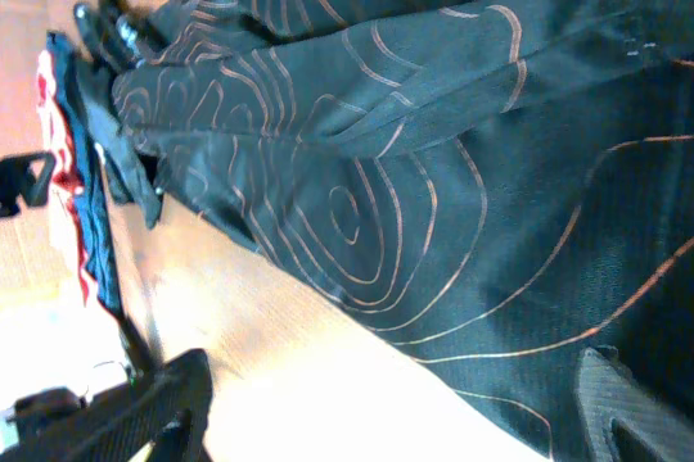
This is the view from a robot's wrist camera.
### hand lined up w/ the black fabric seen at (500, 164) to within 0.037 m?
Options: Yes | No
No

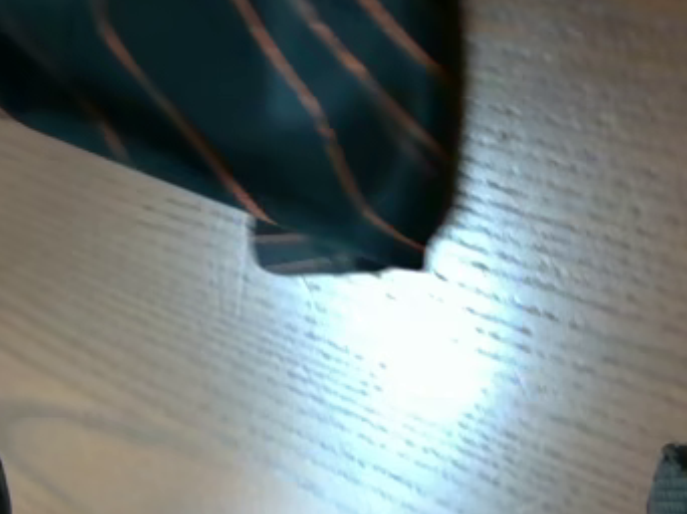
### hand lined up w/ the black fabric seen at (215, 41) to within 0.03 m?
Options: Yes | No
No

